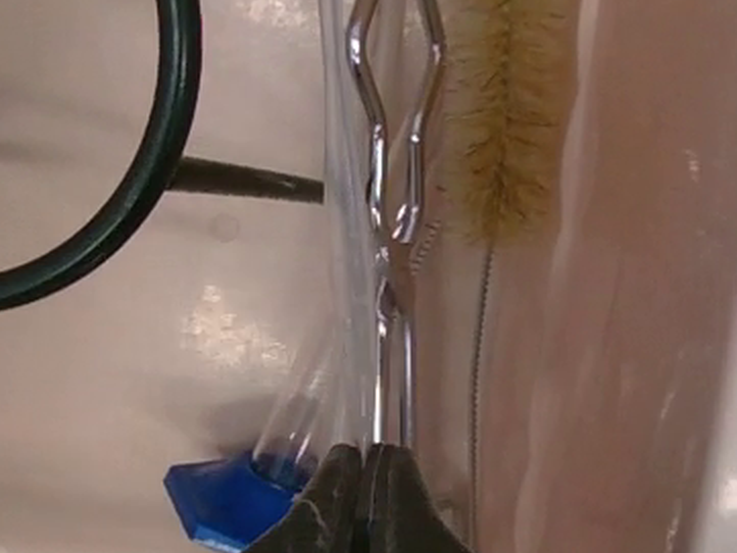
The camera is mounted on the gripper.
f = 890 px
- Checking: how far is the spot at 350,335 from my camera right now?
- 25.4 cm
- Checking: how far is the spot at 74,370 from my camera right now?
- 27.0 cm
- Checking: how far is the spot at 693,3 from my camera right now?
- 13.6 cm
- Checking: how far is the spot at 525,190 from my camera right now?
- 21.3 cm
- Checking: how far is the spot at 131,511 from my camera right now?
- 27.8 cm
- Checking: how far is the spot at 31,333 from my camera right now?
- 26.8 cm
